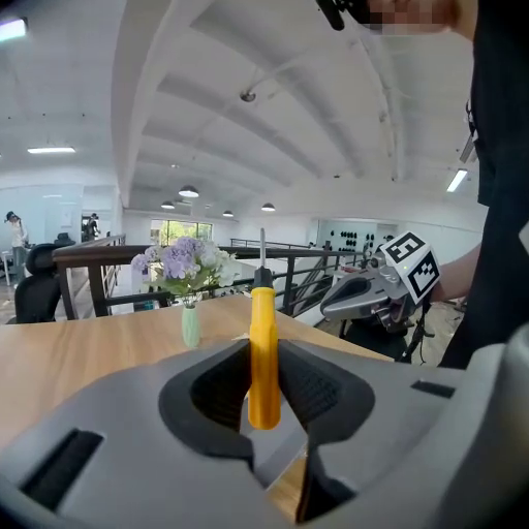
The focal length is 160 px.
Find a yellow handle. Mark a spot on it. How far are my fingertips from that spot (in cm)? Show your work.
Where the fingertips would meet: at (274, 337), depth ≈ 11.0 cm
Yellow handle: at (265, 350), depth ≈ 10.7 cm
Forward = object depth − fingertip depth = 10.7 − 11.0 = -0.3 cm
Right of the fingertips ≈ -0.7 cm
Down from the fingertips ≈ 1.0 cm
Total distance = √(forward² + right² + down²) = √((-0.3)² + (-0.7)² + 1.0²) = 1.3 cm
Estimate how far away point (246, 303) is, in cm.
79.1
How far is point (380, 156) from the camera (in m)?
2.994
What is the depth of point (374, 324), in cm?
106.8
